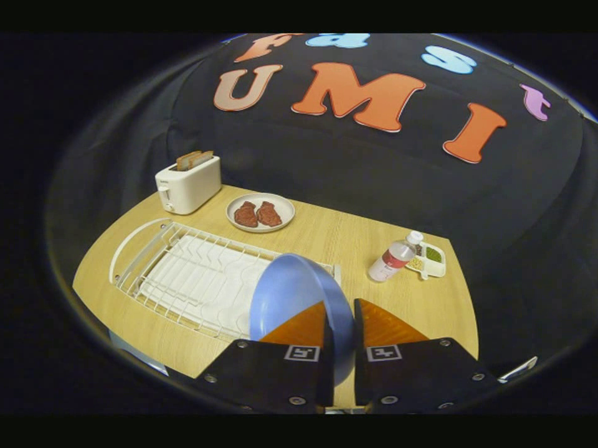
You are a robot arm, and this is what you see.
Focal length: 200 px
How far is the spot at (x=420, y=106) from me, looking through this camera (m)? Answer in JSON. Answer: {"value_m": 0.374}
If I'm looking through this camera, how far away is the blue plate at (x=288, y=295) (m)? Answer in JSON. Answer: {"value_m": 0.221}
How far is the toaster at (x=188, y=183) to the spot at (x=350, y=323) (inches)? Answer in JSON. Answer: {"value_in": 20.6}
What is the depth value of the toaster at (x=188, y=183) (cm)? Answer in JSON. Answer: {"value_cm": 47.1}
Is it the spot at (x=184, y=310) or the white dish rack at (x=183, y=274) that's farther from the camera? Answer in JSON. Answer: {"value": "white dish rack at (x=183, y=274)"}
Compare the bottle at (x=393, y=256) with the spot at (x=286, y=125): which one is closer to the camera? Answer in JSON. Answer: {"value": "bottle at (x=393, y=256)"}
